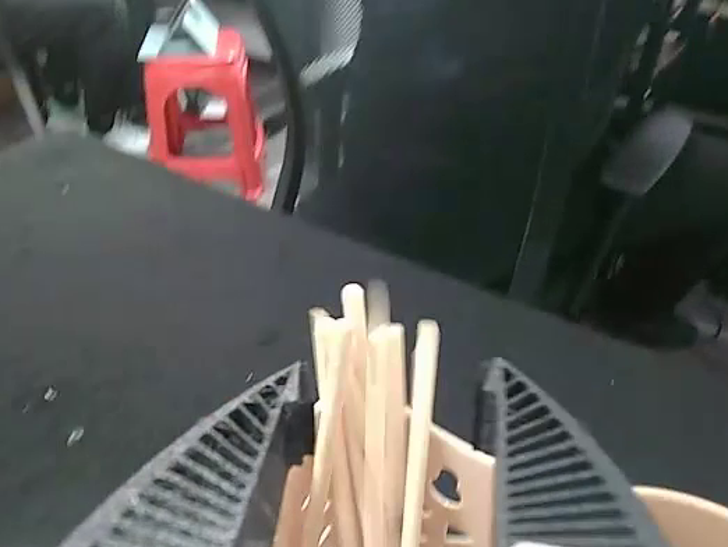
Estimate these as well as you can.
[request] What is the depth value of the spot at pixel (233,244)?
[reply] ~0.455 m
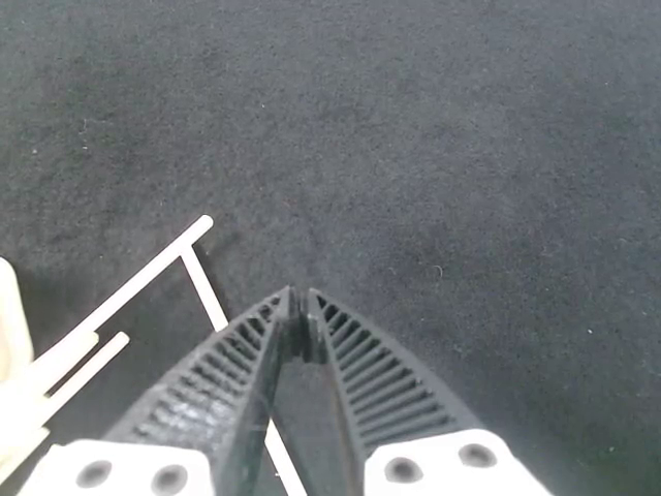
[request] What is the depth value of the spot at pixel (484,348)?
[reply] ~0.175 m
